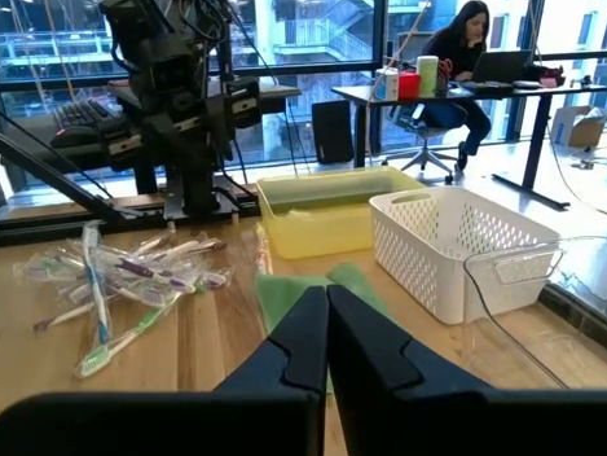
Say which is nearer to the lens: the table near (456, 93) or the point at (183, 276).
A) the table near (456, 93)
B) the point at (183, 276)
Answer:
B
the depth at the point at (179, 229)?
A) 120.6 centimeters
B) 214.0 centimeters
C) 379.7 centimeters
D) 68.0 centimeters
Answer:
D
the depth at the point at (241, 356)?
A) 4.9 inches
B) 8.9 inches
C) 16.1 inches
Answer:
C
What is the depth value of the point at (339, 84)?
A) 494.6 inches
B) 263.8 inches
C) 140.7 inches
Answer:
C
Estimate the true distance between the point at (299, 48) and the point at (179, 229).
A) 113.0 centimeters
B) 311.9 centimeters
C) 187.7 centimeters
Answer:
B
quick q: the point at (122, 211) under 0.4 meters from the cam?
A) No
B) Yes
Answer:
A
